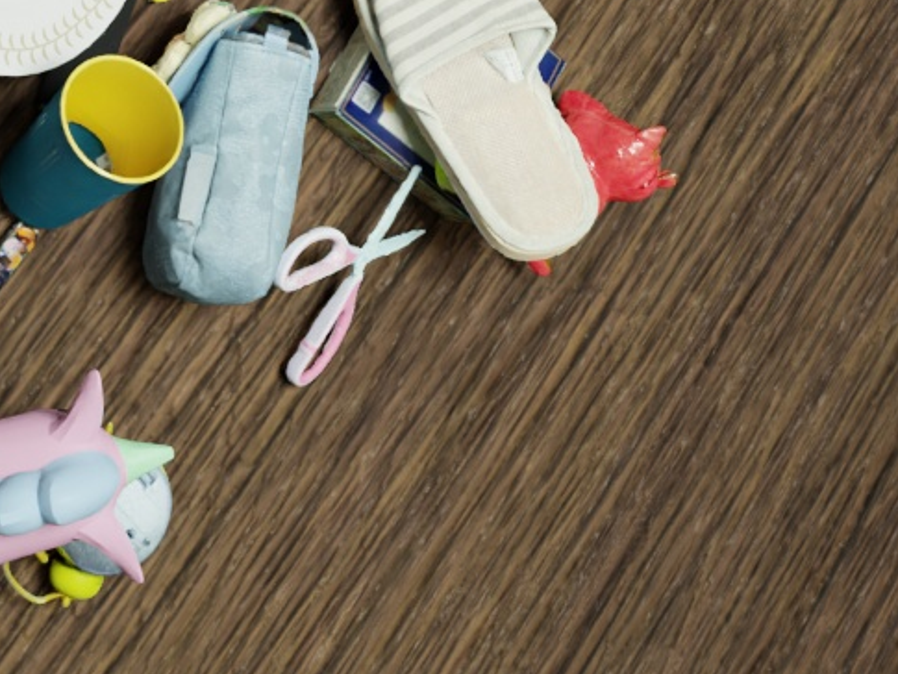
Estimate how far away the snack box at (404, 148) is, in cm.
119.7
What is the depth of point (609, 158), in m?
1.170
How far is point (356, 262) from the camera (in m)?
1.124
